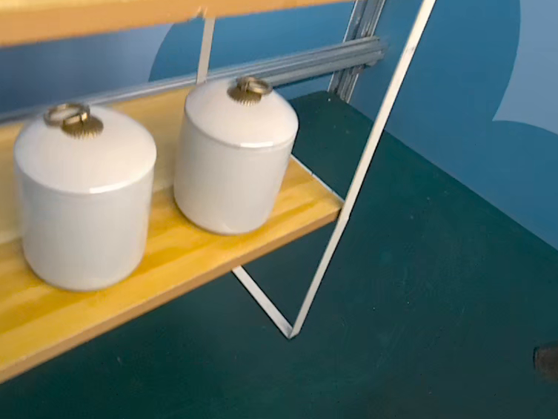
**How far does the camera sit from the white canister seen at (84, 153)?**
9.7 inches.

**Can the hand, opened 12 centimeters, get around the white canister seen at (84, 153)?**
Yes.

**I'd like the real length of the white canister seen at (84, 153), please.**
3.8 inches.

